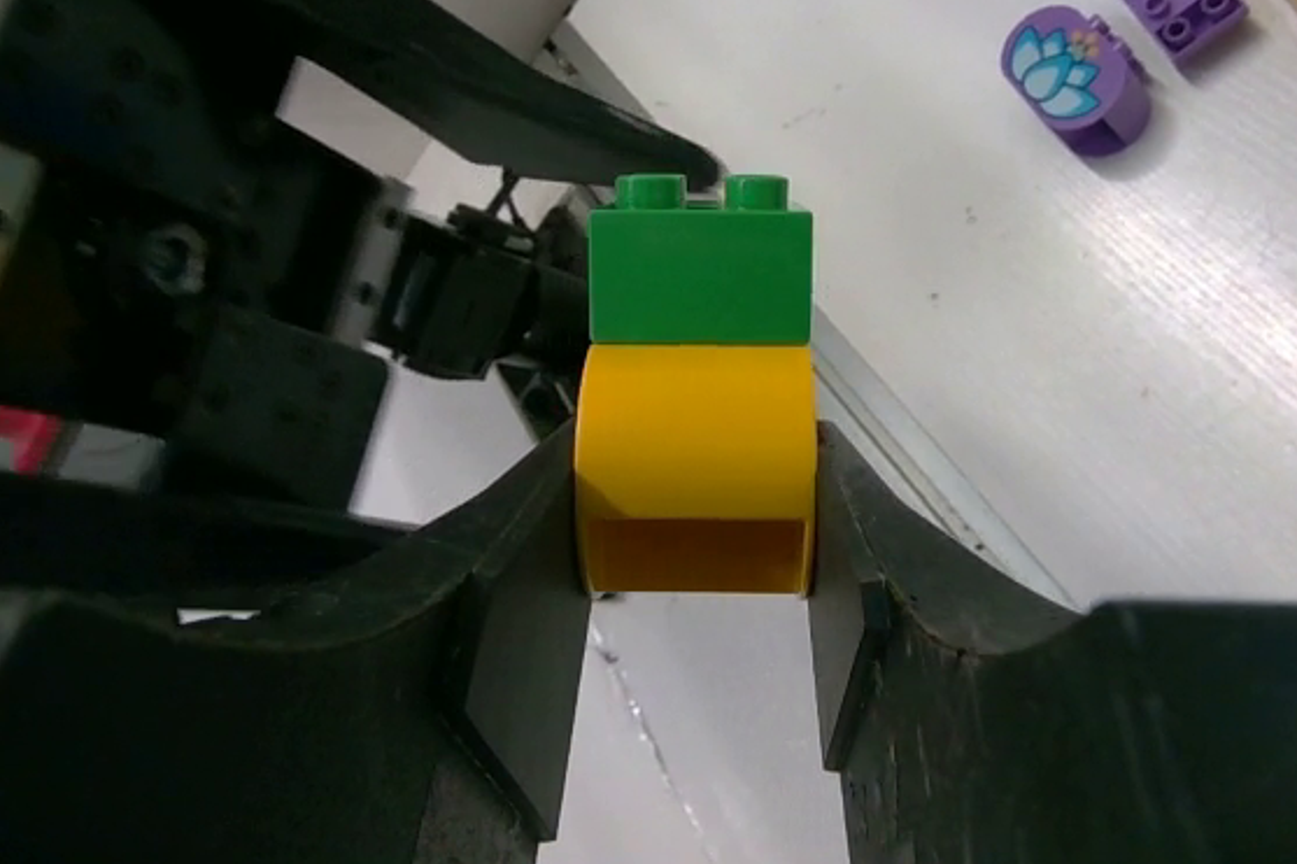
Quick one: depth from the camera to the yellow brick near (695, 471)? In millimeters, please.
Depth: 121 millimeters.
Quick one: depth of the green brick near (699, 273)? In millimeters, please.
Depth: 132 millimeters.
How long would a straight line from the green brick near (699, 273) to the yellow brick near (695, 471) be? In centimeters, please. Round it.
About 3 centimeters apart.
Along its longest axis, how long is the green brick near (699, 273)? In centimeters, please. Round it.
I'd put the green brick near (699, 273) at 3 centimeters.
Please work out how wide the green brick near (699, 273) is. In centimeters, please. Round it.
Probably around 2 centimeters.
